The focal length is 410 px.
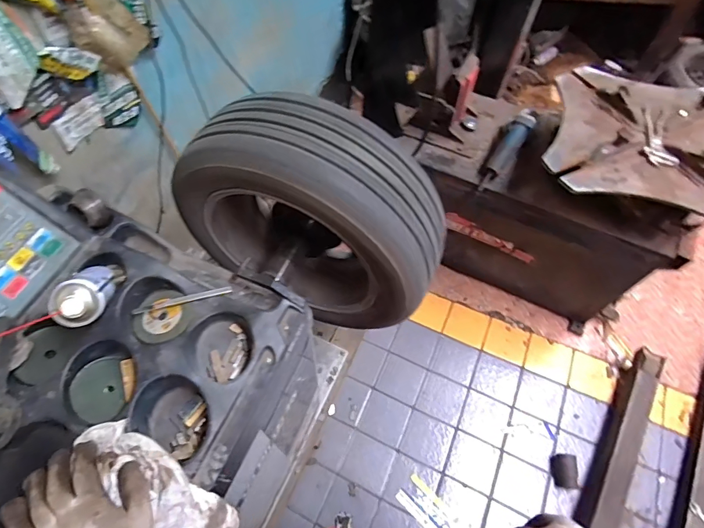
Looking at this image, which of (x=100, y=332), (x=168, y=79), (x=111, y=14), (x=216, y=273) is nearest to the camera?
(x=100, y=332)

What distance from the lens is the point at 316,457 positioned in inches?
54.12

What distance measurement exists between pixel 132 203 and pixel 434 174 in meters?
0.958

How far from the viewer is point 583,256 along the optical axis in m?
1.404

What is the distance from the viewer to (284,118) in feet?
2.385

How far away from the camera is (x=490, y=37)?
60.93 inches

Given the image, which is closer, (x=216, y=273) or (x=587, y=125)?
(x=216, y=273)

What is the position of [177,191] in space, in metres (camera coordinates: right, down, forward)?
(-0.369, -0.154, 0.837)

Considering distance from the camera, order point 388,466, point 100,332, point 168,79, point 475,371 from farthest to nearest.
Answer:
1. point 475,371
2. point 388,466
3. point 168,79
4. point 100,332

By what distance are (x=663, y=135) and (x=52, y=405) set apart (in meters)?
1.547

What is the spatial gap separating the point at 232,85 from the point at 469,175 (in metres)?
0.801

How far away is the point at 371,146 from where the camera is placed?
0.720m

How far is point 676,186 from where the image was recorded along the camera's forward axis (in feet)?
3.673

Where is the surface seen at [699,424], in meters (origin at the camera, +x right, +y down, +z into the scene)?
(1.132, 0.526, 1.442)

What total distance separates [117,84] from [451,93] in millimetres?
966

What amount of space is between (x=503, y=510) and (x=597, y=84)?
132.8 centimetres

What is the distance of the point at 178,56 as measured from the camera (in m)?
1.066

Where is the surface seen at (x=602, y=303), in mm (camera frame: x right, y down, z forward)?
(895, 143, 1553)

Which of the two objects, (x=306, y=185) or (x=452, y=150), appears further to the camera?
(x=452, y=150)

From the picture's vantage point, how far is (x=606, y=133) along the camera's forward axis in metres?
1.209

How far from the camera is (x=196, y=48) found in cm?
108.5

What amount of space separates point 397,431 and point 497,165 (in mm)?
939
